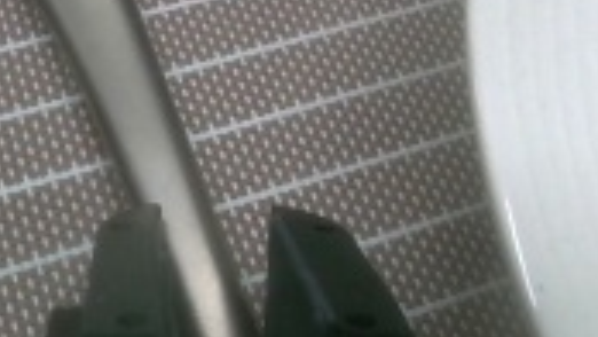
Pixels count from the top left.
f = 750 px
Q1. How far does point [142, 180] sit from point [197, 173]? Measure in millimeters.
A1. 9 millimeters

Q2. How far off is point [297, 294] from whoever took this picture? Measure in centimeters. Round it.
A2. Roughly 8 centimeters from the viewpoint.

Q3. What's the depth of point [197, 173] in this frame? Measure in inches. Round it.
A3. Somewhere near 5 inches.

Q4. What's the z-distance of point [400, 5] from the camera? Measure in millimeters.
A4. That's 142 millimeters.

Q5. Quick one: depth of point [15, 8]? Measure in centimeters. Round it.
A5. I'd estimate 12 centimeters.

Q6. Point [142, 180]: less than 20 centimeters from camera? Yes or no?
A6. Yes.

